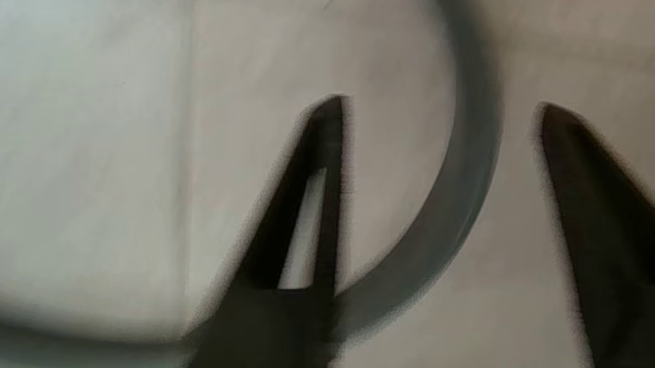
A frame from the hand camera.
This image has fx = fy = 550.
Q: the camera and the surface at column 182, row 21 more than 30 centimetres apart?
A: No.
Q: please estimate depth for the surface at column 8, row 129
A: I'd estimate 20.0 centimetres.
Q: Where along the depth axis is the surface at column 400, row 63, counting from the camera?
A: The surface at column 400, row 63 sits about 18.7 centimetres away.
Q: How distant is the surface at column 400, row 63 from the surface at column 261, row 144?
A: Straight line: 6.1 centimetres.
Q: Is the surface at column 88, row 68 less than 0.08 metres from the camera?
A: No.
